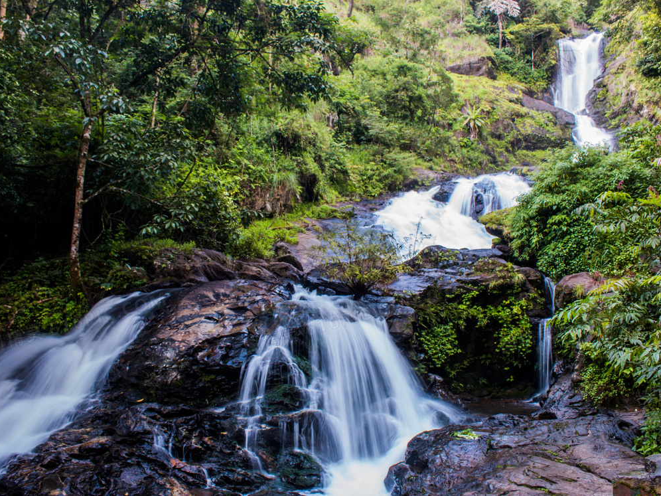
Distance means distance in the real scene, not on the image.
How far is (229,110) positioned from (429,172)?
1630 centimetres

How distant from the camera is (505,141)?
92.3 feet

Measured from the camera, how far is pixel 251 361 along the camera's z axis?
5.65 metres

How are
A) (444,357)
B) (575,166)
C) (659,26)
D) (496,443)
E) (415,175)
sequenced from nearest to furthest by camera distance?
(496,443), (444,357), (575,166), (659,26), (415,175)

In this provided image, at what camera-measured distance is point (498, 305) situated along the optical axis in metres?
7.87

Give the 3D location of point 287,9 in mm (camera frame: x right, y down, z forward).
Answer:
(-949, -5155, 7457)

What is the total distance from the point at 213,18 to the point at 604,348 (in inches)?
374

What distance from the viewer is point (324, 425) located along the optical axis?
5.35m

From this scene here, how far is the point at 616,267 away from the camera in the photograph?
7.13 m

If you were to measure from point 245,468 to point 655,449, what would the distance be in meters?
4.76

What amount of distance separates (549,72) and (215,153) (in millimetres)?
37139

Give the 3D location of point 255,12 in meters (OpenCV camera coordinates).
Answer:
(-1.70, -5.35, 7.81)

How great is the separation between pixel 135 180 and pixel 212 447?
4.97 meters

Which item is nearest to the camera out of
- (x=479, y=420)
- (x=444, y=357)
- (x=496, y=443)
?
(x=496, y=443)

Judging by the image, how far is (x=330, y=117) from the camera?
19738mm

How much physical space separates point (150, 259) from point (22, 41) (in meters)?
4.85

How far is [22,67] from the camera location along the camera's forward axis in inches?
270

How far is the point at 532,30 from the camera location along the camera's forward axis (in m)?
35.0

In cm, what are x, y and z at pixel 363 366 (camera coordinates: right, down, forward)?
(61, 223, 651)

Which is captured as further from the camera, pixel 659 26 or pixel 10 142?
pixel 659 26

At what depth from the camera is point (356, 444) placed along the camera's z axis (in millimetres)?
5404

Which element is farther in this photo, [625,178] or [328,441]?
[625,178]

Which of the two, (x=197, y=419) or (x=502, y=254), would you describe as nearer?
(x=197, y=419)
